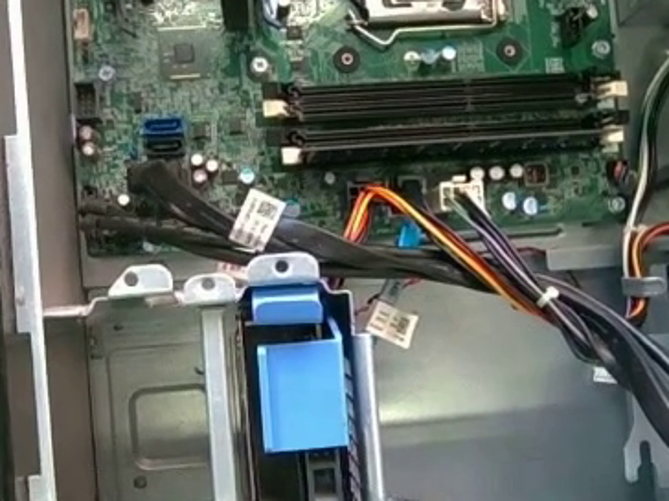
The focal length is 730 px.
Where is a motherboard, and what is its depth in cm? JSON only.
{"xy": [322, 8], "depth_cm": 32.4}
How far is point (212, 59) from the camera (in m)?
0.318
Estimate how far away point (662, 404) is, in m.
0.231
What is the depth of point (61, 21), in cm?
30.6
